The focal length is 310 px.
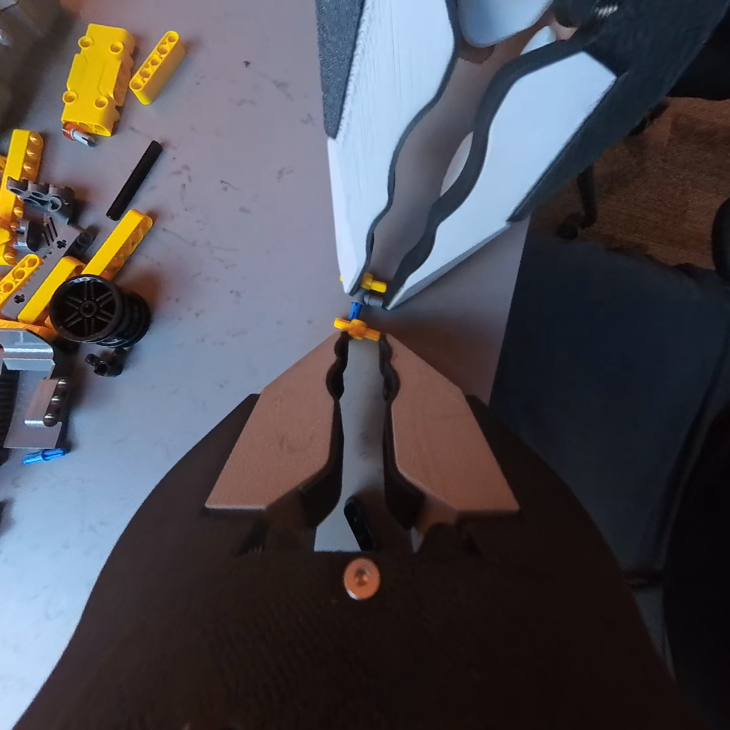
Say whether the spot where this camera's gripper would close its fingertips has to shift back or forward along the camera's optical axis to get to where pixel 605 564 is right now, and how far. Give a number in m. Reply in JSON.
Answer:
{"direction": "back", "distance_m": 0.097}

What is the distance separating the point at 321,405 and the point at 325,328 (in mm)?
71

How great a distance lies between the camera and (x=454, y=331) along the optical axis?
156 mm

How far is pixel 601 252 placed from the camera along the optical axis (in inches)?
10.62

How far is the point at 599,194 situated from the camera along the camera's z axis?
89.5cm

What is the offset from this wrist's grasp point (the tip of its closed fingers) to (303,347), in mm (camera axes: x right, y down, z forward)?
(-31, 6, 2)

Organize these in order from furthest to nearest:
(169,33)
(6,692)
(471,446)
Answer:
1. (169,33)
2. (6,692)
3. (471,446)

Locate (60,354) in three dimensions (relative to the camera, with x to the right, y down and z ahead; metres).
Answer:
(-0.143, -0.005, 0.144)

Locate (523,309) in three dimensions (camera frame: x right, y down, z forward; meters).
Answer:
(0.135, -0.047, 0.261)

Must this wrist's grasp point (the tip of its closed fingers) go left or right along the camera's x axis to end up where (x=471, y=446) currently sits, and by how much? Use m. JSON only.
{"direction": "right", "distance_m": 0.027}

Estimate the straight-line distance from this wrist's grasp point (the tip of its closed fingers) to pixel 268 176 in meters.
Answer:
0.100

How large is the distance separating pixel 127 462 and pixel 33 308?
0.086 m

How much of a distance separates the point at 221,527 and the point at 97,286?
5.44 inches

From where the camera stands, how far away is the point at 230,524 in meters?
0.061

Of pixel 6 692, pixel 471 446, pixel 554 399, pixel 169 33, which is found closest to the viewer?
pixel 471 446

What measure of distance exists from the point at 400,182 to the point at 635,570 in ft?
1.049

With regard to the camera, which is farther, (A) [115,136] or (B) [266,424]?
(A) [115,136]

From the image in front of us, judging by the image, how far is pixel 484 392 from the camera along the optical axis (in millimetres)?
153

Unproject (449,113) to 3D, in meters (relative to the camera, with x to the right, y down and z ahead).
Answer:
(0.047, -0.138, 0.168)

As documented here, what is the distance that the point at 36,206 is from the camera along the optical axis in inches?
6.17

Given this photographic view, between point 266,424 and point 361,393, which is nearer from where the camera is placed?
point 266,424

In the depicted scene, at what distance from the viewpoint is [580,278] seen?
0.856 feet

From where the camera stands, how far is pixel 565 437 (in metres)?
0.250

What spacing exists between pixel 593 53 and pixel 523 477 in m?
0.105

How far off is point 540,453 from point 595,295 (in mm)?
140

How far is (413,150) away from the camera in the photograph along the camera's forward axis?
16.6 centimetres
